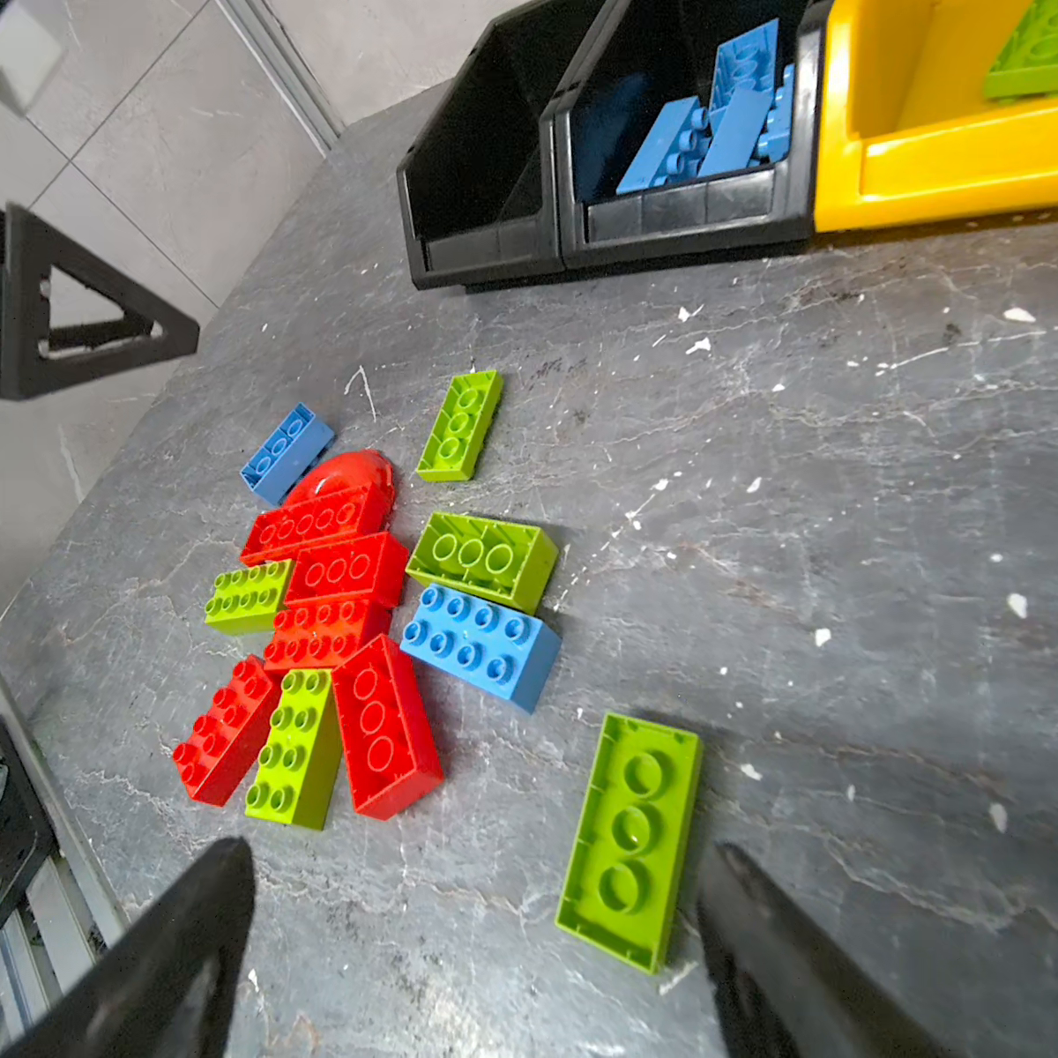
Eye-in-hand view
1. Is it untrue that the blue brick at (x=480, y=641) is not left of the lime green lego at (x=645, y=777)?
yes
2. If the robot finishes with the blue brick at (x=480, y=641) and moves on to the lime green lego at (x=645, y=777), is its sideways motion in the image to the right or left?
right
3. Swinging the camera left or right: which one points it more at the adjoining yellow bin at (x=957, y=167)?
right
